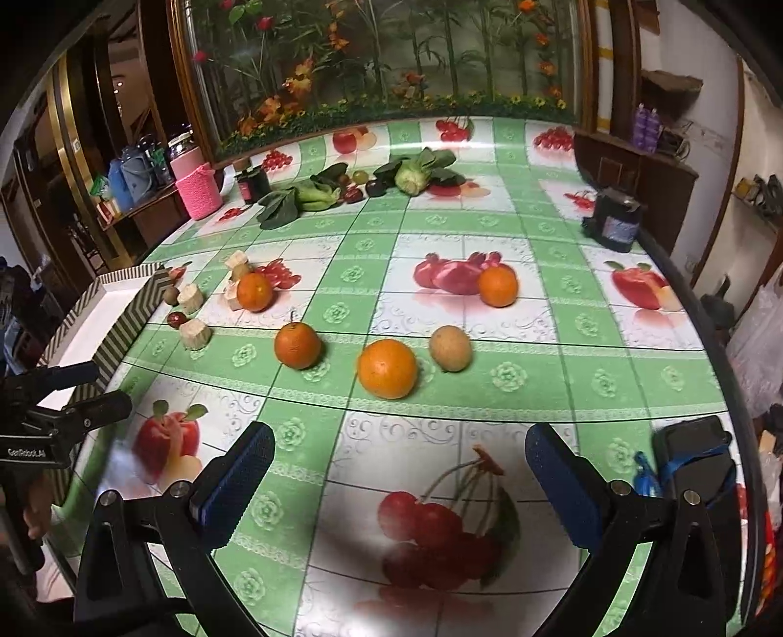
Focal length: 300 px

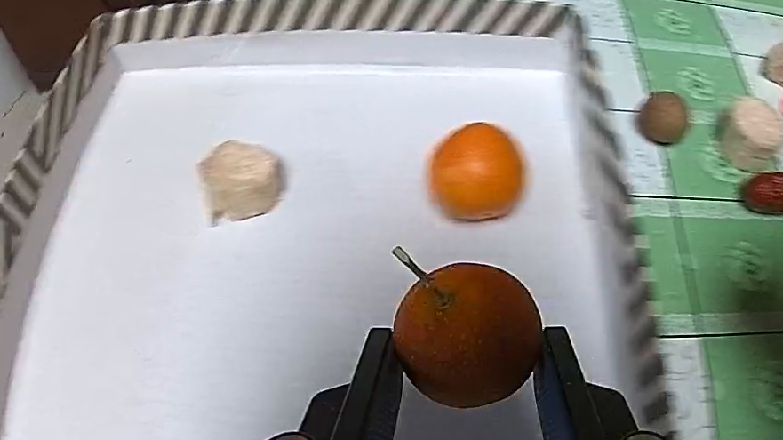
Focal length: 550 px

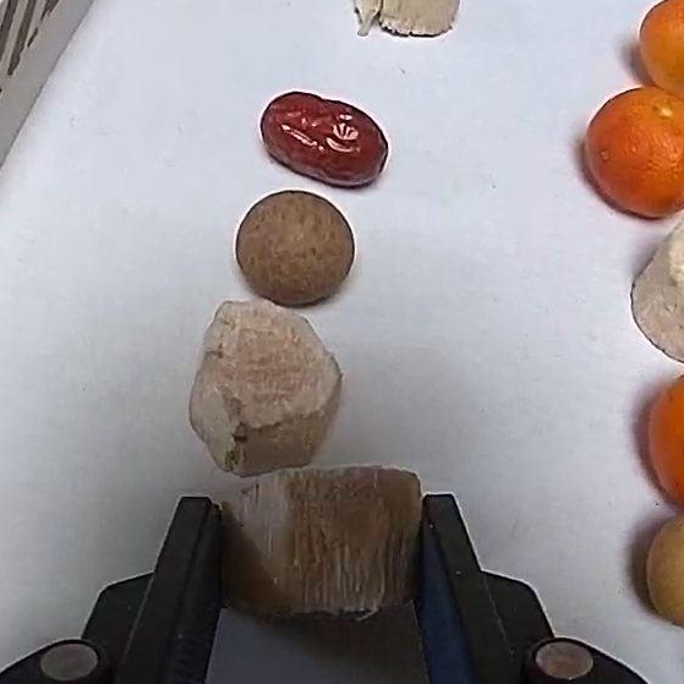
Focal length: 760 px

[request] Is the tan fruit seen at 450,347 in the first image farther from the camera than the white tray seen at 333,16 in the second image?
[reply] No
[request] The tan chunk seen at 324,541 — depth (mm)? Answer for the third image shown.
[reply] 104 mm
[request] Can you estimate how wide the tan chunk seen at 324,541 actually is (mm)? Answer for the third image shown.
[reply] 27 mm
